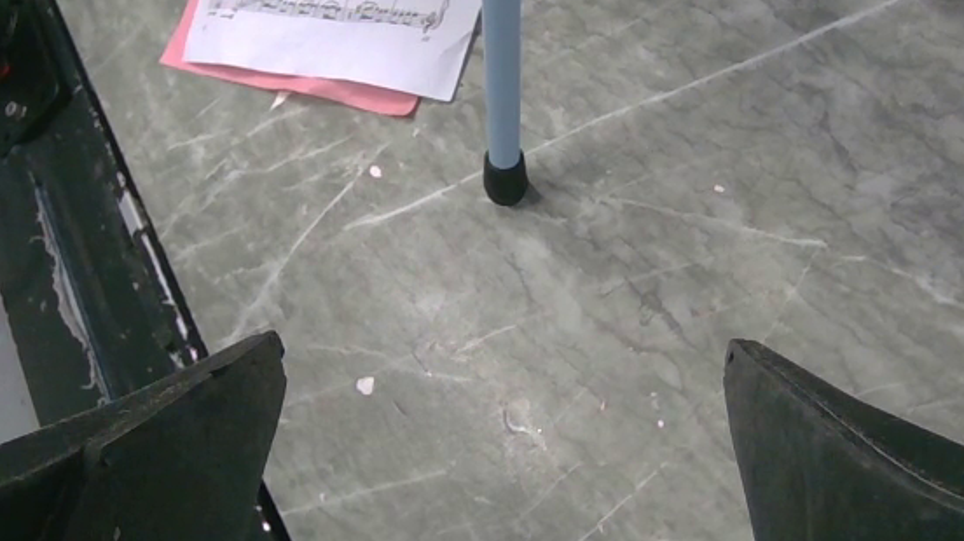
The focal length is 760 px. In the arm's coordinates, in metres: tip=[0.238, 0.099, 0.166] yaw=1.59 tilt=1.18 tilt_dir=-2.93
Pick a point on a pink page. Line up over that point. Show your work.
Pink page: at (381, 100)
Spot straight below the gripper: (689, 413)
Offset right in the picture ~ -0.150 m
Offset up in the picture ~ 0.162 m
Picture right, in the arm's axes = (cos(yaw), sin(yaw)) = (cos(1.59), sin(1.59)) = (-0.019, 1.000)
Picture up, in the arm's axes = (-sin(yaw), cos(yaw)) = (-1.000, -0.019)
Move = offset right * picture right + offset up * picture up = -0.150 * (-0.019, 1.000) + 0.162 * (-1.000, -0.019) = (-0.159, -0.153) m
Target = tip + move = (0.238, 0.099) + (-0.159, -0.153) = (0.079, -0.054) m
Length of the move = sqrt((-0.159)**2 + (-0.153)**2) = 0.221 m
Already lined up (within 0.02 m)? 0.221 >= 0.02, so no
